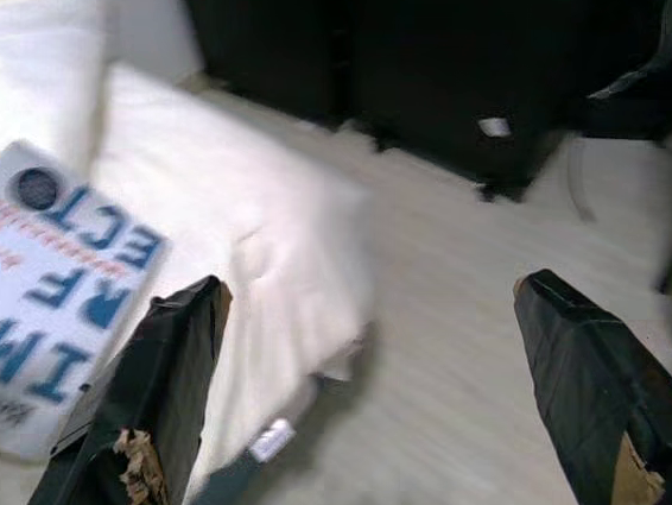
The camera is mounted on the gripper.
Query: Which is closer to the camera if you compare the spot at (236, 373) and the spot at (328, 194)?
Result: the spot at (236, 373)
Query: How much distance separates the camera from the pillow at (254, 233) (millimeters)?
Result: roughly 462 mm
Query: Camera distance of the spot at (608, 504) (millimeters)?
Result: roughly 73 mm
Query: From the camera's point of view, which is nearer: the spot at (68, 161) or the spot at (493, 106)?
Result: the spot at (68, 161)
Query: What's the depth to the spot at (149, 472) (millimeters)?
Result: roughly 66 mm
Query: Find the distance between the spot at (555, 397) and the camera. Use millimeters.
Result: roughly 89 mm
